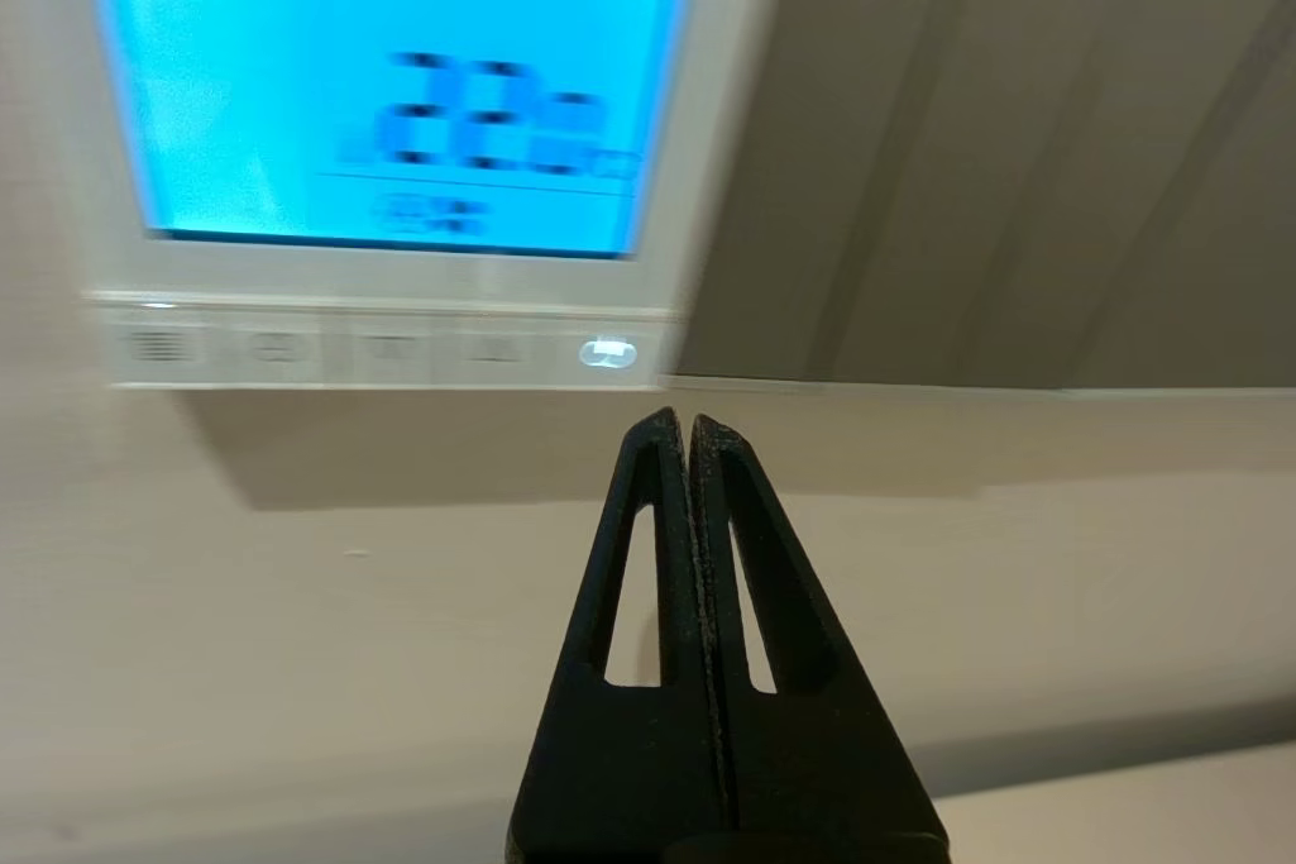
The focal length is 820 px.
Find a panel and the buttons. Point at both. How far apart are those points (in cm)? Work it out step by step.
Panel: pixel (390, 271), depth ≈ 12.2 cm
Buttons: pixel (314, 348), depth ≈ 12.7 cm
Offset in the image plane ≈ 1.7 cm
Depth offset = 12.7 - 12.2 = 0.5 cm
Straight-line distance = √(offset in the image plane² + depth offset²) = √(1.7² + 0.5²) = 1.8 cm
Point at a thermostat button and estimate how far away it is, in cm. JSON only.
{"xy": [607, 352], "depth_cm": 14.0}
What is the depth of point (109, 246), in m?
0.111
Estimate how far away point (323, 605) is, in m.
0.191
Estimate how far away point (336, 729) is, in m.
0.226
